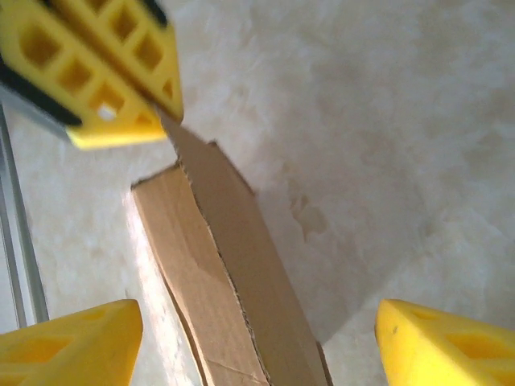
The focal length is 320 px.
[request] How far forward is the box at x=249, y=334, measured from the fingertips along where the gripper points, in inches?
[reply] 1.0 inches
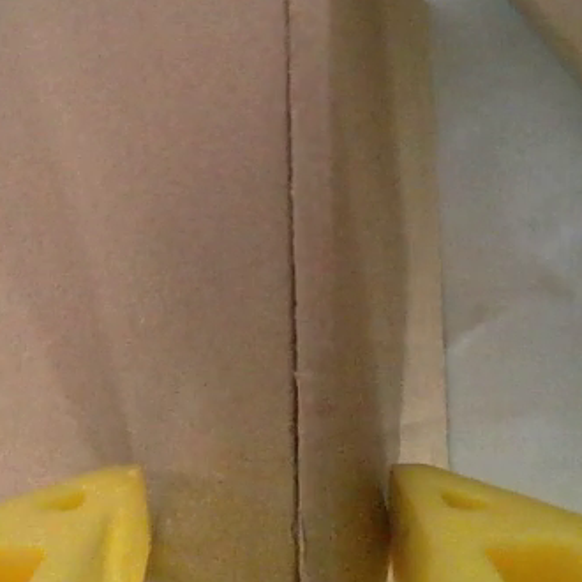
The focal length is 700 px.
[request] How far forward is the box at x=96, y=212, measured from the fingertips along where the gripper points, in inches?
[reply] 1.1 inches
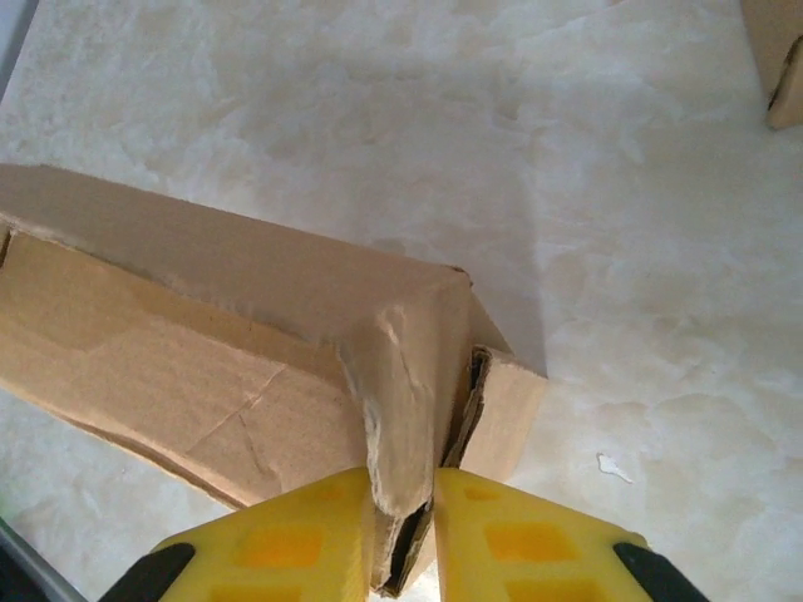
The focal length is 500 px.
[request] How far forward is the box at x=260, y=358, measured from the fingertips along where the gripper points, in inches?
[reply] 1.1 inches
